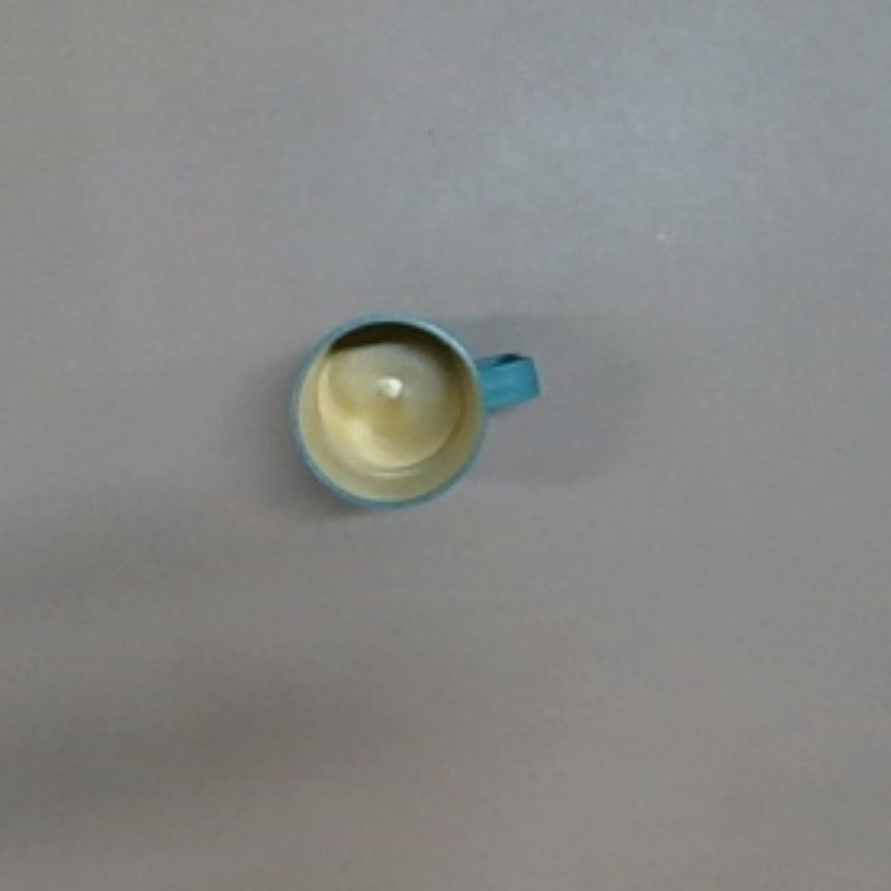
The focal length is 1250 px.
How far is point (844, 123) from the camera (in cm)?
58.7
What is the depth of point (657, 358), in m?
0.611
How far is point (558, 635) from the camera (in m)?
0.640
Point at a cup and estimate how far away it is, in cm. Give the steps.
Pixel: (390, 413)
Edge pixels: (296, 380), (481, 446)
Size in pixels = √((481 − 296)² + (446 − 380)²) = 196 px
Actual size ≈ 9.4 cm
Depth = focal length × actual size / size in pixels = 1250 × 9.4 / 196 = 59.9 cm
